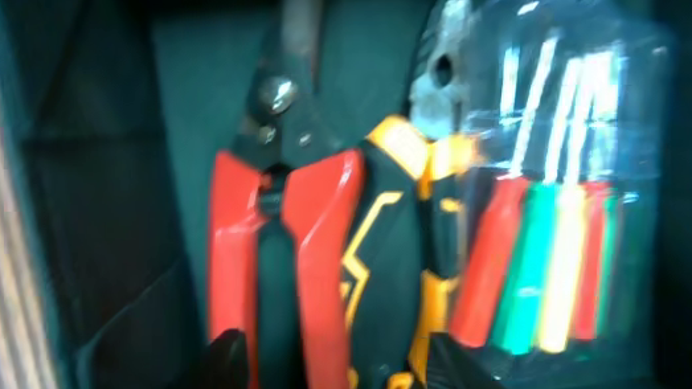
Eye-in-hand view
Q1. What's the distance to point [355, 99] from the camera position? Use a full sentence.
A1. The camera's distance to point [355, 99] comes out to 5.9 in.

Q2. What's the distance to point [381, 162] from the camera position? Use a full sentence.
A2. The camera's distance to point [381, 162] comes out to 5.3 in.

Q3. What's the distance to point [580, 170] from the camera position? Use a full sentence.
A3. The camera's distance to point [580, 170] comes out to 5.6 in.

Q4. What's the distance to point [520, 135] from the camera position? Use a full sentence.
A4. The camera's distance to point [520, 135] comes out to 5.4 in.

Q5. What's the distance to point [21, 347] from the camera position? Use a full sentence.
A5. The camera's distance to point [21, 347] comes out to 6.1 in.

